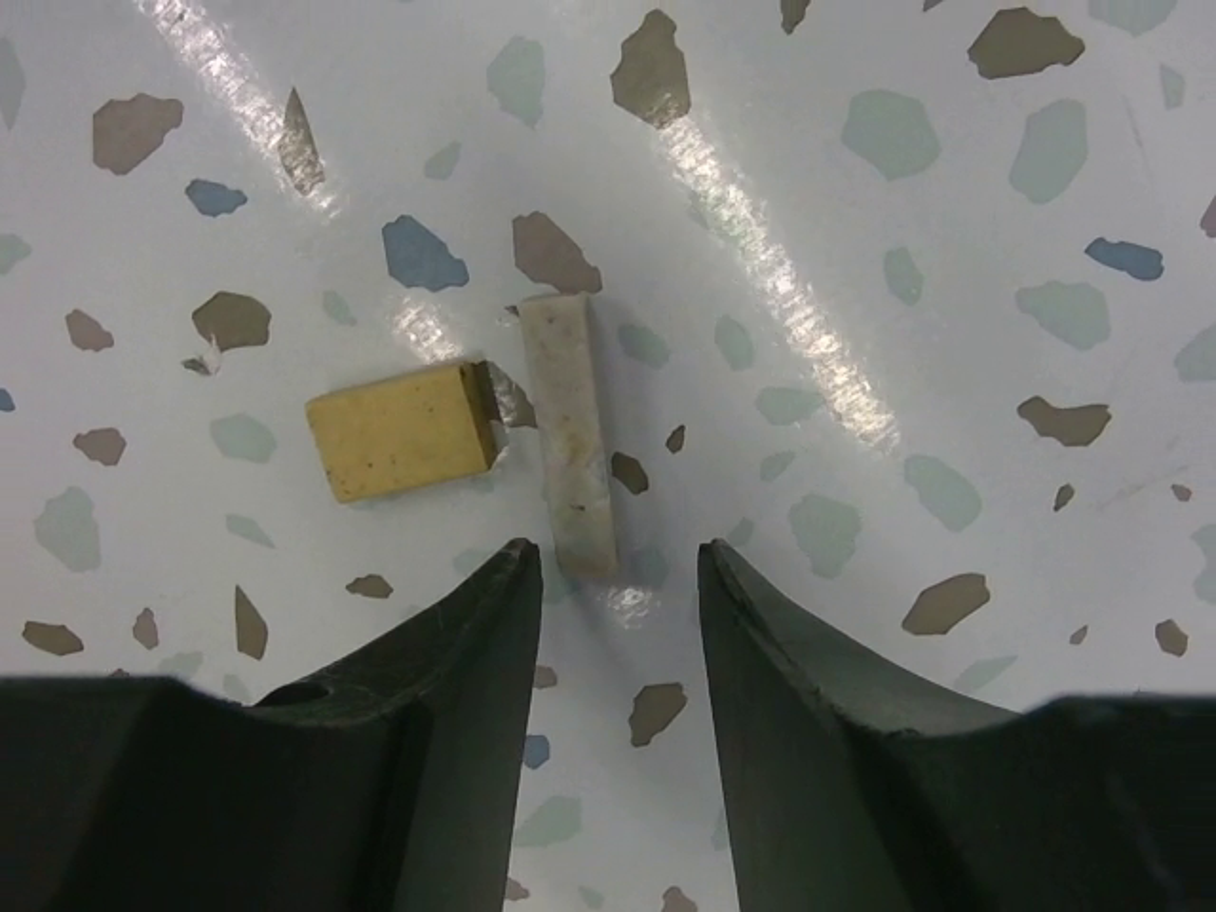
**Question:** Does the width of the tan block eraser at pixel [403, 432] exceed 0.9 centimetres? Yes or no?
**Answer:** Yes.

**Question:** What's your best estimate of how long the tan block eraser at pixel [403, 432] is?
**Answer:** About 3.4 centimetres.

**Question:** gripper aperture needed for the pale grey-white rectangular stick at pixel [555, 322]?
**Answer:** About 1.2 centimetres.

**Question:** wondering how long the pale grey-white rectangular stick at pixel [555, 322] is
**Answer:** About 5.4 centimetres.

